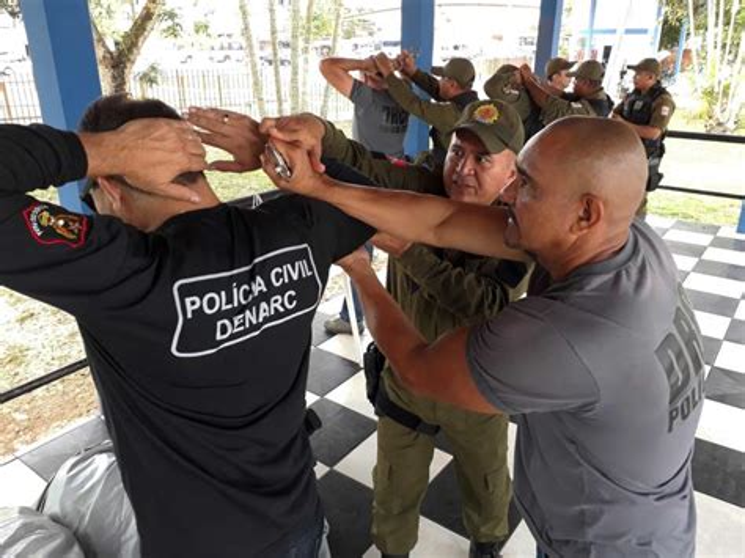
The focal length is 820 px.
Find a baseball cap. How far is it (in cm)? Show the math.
Location: (492, 124)
Edge pixels: (464, 112), (524, 140)
Size in pixels = √((524 - 464)² + (140 - 112)²) = 66 px
Real size ≈ 17.7 cm
Depth = focal length × real size / size in pixels = 820 × 17.7 / 66 = 219.9 cm
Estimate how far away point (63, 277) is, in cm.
132.2
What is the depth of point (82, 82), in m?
2.402
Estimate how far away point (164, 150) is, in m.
1.435
